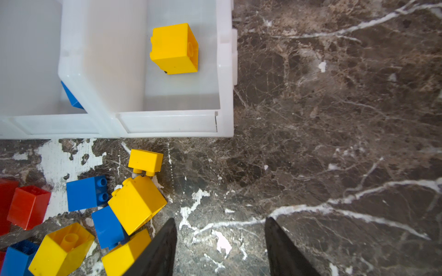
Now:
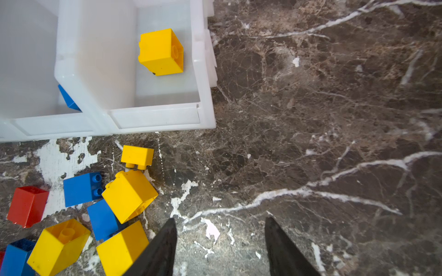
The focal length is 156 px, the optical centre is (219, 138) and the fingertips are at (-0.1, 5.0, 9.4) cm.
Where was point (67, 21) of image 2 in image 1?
[73, 12]
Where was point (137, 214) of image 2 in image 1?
[144, 223]
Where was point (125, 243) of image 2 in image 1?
[132, 254]
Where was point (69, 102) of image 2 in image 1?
[73, 101]
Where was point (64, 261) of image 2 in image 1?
[67, 268]
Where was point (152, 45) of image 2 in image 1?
[166, 41]
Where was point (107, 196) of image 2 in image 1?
[113, 204]
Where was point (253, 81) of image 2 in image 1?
[274, 85]
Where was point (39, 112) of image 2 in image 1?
[40, 109]
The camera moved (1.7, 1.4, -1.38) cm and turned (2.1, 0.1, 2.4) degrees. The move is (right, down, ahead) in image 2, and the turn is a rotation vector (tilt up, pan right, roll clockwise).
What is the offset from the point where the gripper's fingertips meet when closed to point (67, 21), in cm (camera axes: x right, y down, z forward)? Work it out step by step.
Match in image 1: (73, 12)
Lens distortion: small
With the camera's turn undone = (73, 12) rotated by (-2.1, -0.1, -2.4) degrees = (72, 27)
Parallax in y = 27 - 21 = 6 px, too small to triangulate
Estimated depth ≈ 13.6 cm
Right of the camera ≈ -13.3 cm
Down from the camera ≈ -9.6 cm
Offset = (right, down, depth) - fingertips = (-13.3, -9.6, 13.6) - (-0.1, 5.0, 9.4) = (-13.2, -14.6, 4.2) cm
Would the fingertips close on that exact spot? no
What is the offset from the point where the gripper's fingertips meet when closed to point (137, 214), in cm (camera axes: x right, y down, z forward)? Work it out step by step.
Match in image 1: (144, 223)
Lens distortion: small
With the camera's turn undone = (144, 223) rotated by (-2.1, -0.1, -2.4) degrees = (146, 234)
Parallax in y = 234 - 214 = 20 px
Pixels from centre = 234 - 138 = 96 px
Depth = (focal length * move down - pixels from centre * move ahead) / parallax = (156 * 1.4 - 96 * (-1.38)) / 20 = (218.4 - (-132.48)) / 20 = 350.88 / 20 = 17.5 cm
Right of the camera ≈ -9.3 cm
Down from the camera ≈ 8.0 cm
Offset = (right, down, depth) - fingertips = (-9.3, 8.0, 17.5) - (-0.1, 5.0, 9.4) = (-9.2, 3.0, 8.1) cm
Would the fingertips close on that exact spot? no
